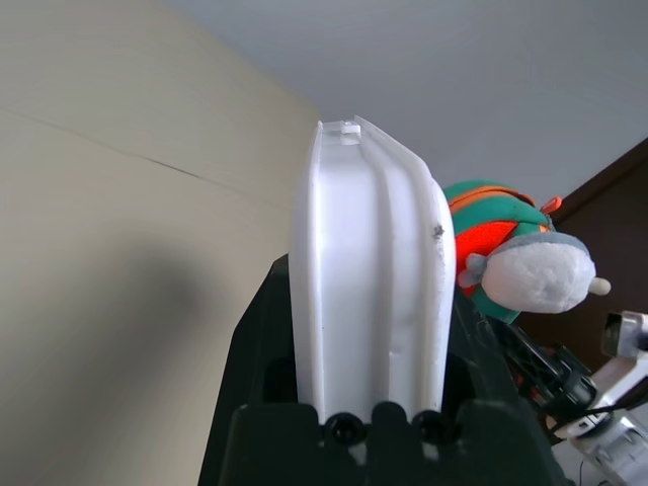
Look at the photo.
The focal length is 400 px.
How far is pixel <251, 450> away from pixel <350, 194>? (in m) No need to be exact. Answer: Around 0.05 metres, point to point.
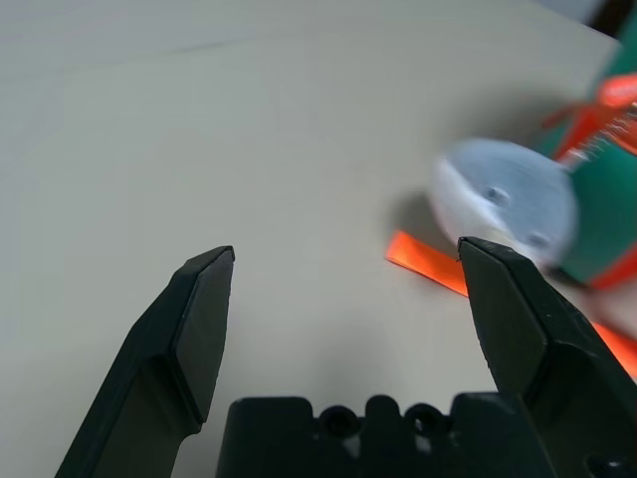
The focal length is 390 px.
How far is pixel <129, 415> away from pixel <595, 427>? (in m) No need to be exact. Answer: Around 0.08 metres, point to point.
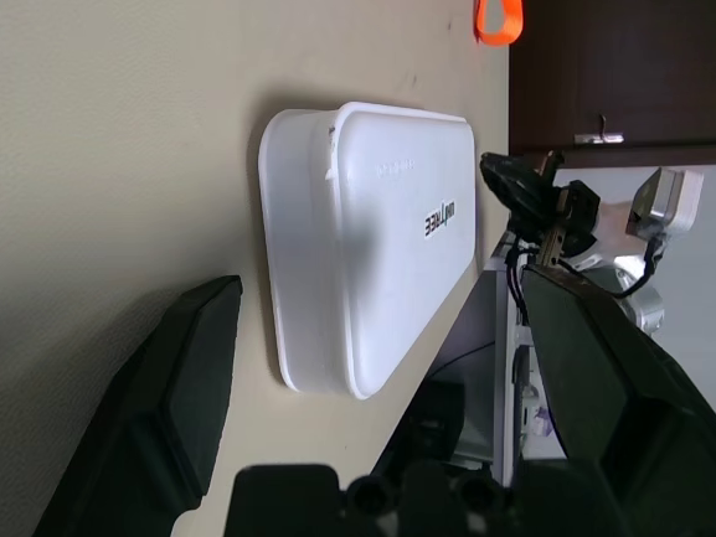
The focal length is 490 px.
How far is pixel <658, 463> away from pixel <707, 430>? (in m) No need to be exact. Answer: Around 0.01 metres, point to point.
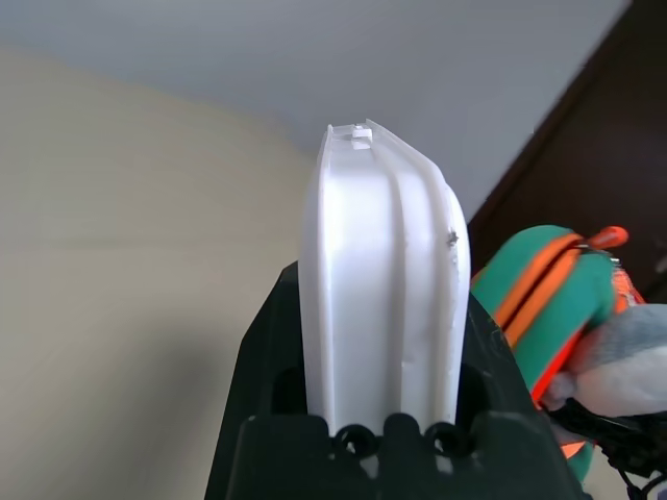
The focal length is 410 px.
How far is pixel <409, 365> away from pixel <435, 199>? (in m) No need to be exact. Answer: Around 0.03 metres, point to point.
